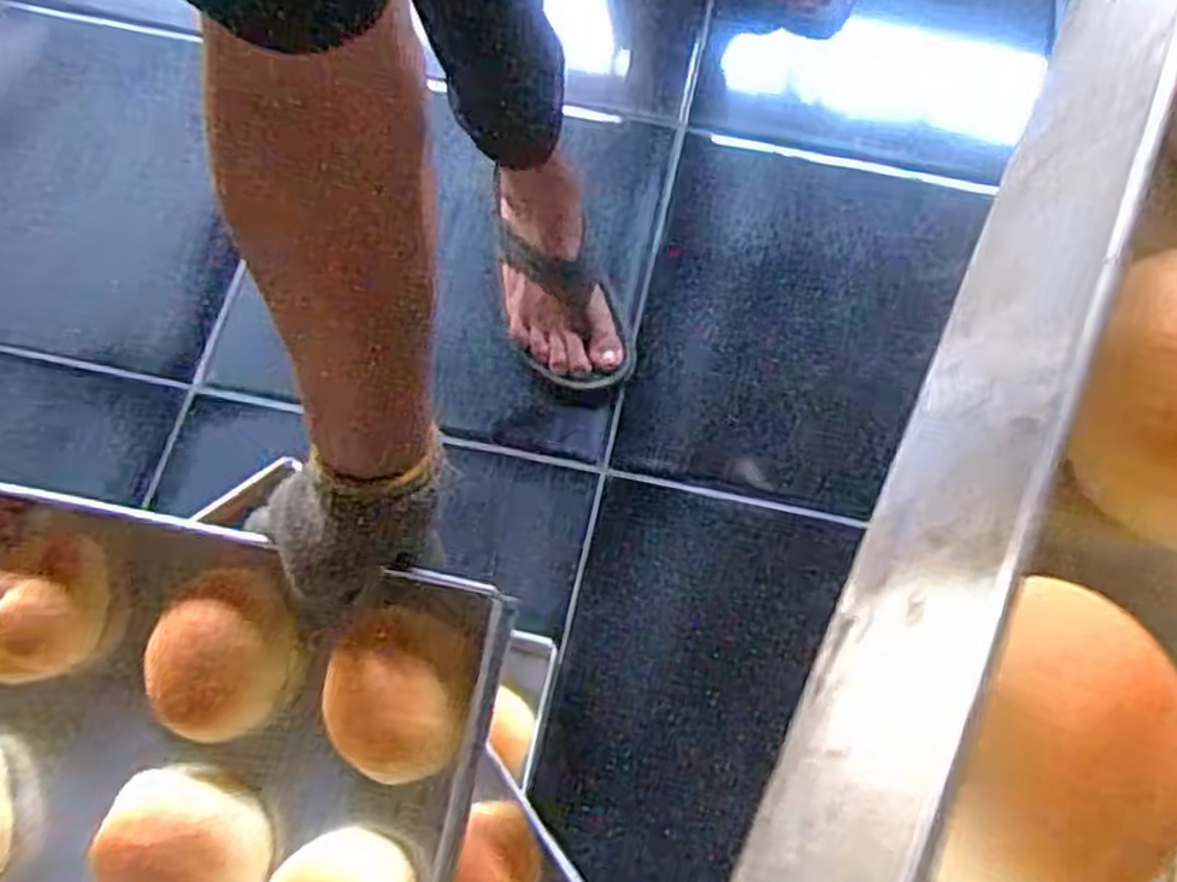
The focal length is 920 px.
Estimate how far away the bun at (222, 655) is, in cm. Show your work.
Endpoints: (222, 567), (222, 742)
Physical span ≈ 11.0 cm
Apparent span = 742 - 567 = 175 px
Depth = focal length * physical span / apparent span = 920 * 11.0 / 175 = 57.8 cm
